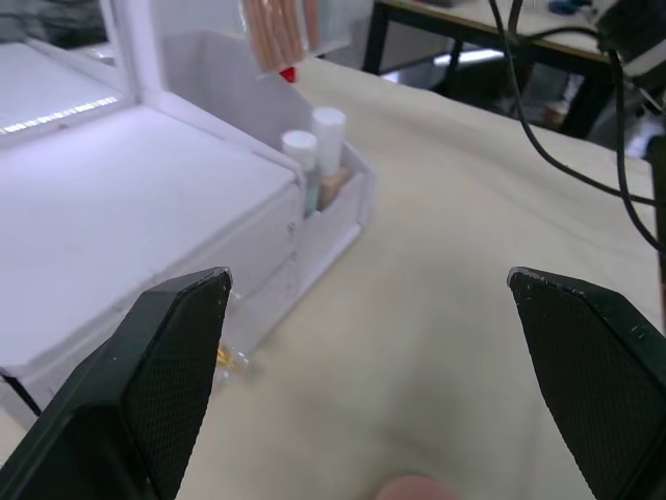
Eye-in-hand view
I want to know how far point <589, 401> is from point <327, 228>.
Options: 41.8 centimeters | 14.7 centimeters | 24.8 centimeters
24.8 centimeters
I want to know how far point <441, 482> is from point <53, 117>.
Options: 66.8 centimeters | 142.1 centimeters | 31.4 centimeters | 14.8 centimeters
31.4 centimeters
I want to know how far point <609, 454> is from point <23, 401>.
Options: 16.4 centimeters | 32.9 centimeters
16.4 centimeters
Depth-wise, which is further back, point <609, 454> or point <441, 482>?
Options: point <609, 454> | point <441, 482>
point <441, 482>
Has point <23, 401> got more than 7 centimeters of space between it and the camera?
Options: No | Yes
Yes
